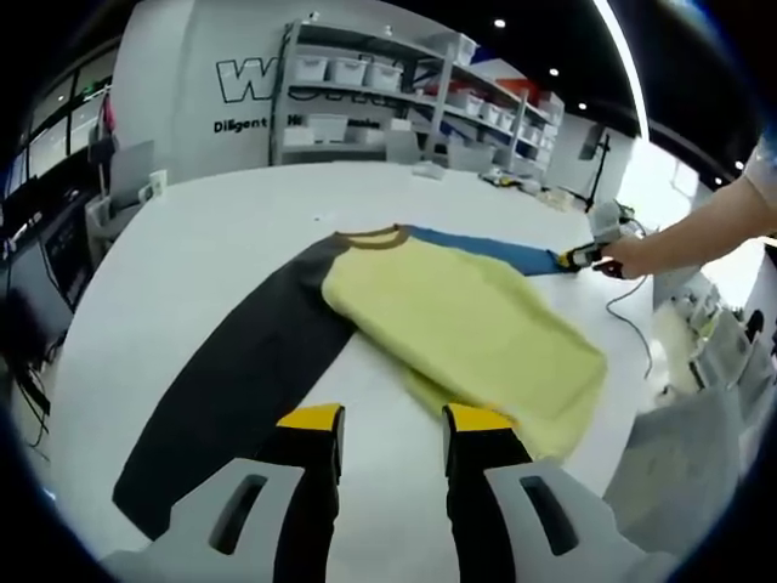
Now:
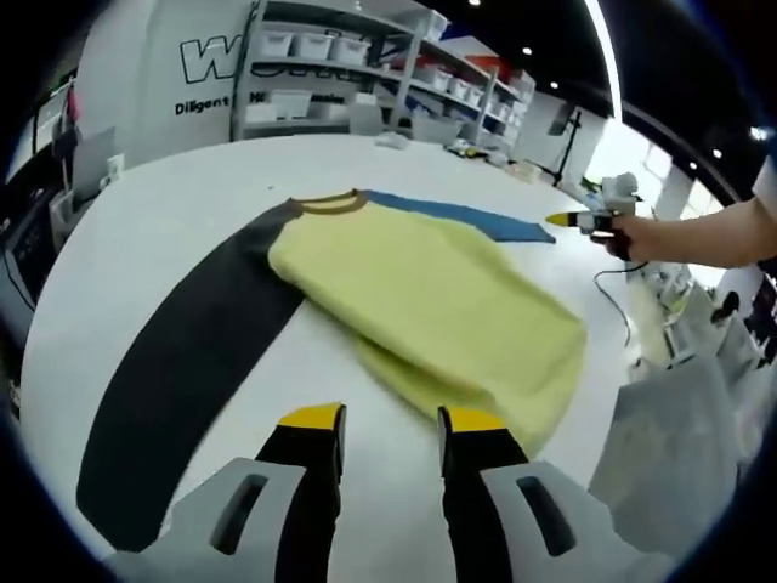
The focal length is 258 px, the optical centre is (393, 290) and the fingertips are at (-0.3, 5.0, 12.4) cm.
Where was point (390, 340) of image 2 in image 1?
[434, 372]
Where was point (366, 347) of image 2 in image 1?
[413, 378]
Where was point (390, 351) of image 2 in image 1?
[434, 381]
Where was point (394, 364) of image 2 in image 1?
[438, 393]
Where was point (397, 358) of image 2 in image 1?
[441, 388]
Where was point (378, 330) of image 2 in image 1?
[424, 363]
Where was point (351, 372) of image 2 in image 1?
[398, 399]
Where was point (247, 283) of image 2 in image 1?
[301, 313]
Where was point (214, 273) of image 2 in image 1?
[269, 302]
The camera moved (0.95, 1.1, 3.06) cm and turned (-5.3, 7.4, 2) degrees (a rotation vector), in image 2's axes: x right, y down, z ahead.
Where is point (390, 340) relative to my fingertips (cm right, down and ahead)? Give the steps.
Same point in image 1: (434, 372)
Lens distortion: too large to triangulate
Estimated depth ≈ 17.7 cm
Right of the camera = (x - centre x) × depth / focal length = (390 - 393) × 17.7 / 258 = -0.2 cm
Down from the camera = (y - centre y) × depth / focal length = (340 - 290) × 17.7 / 258 = 3.4 cm
From the fingertips = (right, down, depth) - fingertips = (-0.2, 3.4, 17.7) - (-0.3, 5.0, 12.4) = (0.1, -1.6, 5.3) cm
Between the fingers? no
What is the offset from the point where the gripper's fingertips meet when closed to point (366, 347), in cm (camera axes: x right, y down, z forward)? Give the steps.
Same point in image 1: (413, 378)
Lens distortion: too large to triangulate
Estimated depth ≈ 19.2 cm
Right of the camera = (x - centre x) × depth / focal length = (366 - 393) × 19.2 / 258 = -2.0 cm
Down from the camera = (y - centre y) × depth / focal length = (347 - 290) × 19.2 / 258 = 4.2 cm
From the fingertips = (right, down, depth) - fingertips = (-2.0, 4.2, 19.2) - (-0.3, 5.0, 12.4) = (-1.7, -0.8, 6.8) cm
Between the fingers? no
